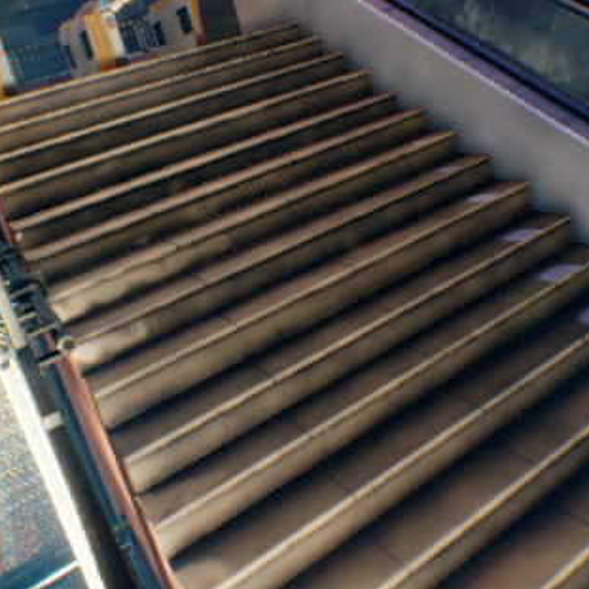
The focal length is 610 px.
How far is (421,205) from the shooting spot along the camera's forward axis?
17.4 feet

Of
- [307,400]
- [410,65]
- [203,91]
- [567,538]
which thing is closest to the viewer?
[567,538]

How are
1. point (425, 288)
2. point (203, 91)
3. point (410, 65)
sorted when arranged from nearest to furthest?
point (425, 288), point (410, 65), point (203, 91)

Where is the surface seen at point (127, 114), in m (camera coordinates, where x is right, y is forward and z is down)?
(-1.71, 5.89, -1.85)

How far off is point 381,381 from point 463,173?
93.1 inches

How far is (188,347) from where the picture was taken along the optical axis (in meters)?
4.02

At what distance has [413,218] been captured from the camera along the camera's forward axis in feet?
17.1

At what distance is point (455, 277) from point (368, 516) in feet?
6.04

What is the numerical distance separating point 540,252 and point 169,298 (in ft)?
9.94

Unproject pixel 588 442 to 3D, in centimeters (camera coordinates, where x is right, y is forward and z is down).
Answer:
(180, 406, 87)

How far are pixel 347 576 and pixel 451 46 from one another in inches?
182

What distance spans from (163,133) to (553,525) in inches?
174

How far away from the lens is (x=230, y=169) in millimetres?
5446

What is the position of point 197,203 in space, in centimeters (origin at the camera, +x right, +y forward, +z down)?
(-82, 499, -79)

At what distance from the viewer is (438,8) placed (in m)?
7.68

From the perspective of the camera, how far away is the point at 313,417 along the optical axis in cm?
392

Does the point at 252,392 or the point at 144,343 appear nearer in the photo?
the point at 252,392

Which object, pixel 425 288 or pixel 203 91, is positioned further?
pixel 203 91

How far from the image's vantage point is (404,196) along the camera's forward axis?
16.9ft

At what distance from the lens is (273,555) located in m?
3.39

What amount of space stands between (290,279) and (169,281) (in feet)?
3.03

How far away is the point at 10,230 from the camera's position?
503cm
